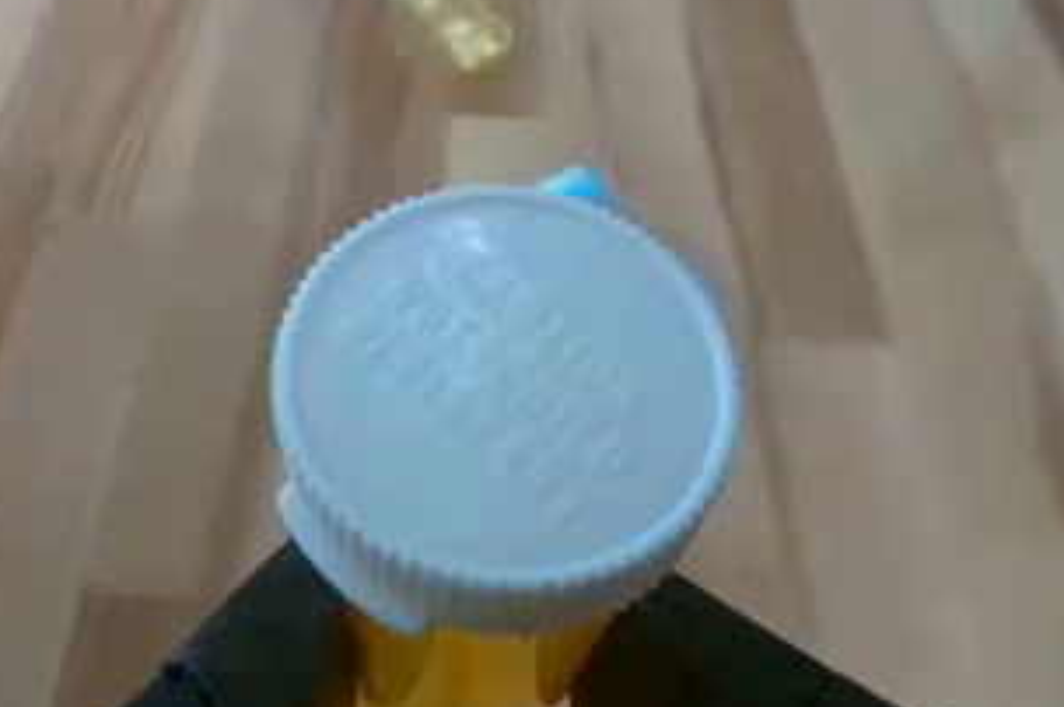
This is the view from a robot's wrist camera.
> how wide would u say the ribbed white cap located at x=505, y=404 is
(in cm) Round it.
3 cm
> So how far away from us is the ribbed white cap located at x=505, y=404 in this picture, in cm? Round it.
6 cm
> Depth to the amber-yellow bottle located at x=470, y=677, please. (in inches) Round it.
3 in
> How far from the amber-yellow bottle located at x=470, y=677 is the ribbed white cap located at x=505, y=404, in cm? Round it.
3 cm
